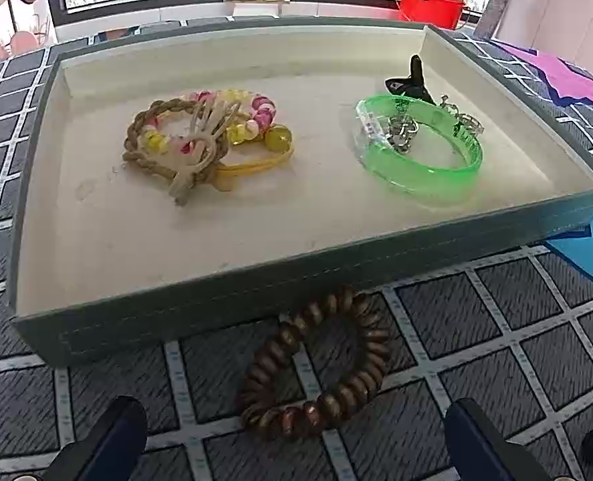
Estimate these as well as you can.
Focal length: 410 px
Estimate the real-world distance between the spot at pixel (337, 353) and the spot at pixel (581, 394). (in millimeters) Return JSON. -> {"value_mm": 110}
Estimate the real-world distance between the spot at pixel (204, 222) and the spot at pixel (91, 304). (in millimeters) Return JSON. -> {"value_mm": 74}
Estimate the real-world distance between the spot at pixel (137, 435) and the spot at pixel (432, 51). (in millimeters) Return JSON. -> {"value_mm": 338}
